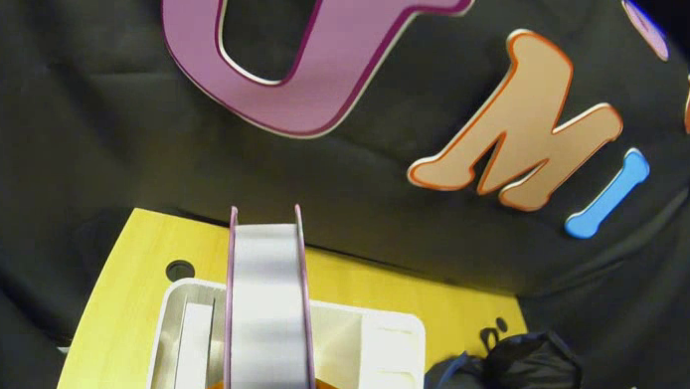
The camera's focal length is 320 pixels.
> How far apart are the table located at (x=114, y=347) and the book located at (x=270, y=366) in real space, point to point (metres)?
approx. 0.440 metres
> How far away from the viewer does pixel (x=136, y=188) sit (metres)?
approx. 0.513 metres
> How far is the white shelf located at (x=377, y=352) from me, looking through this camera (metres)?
approx. 0.376 metres
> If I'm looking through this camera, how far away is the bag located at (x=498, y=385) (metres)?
approx. 0.488 metres
